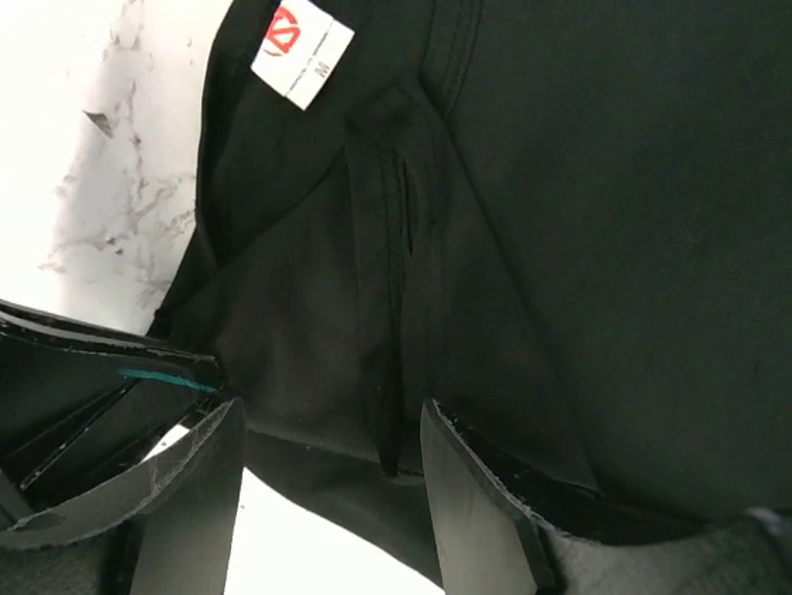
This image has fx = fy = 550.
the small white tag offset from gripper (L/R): 0.8cm to the left
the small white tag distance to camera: 18.4cm
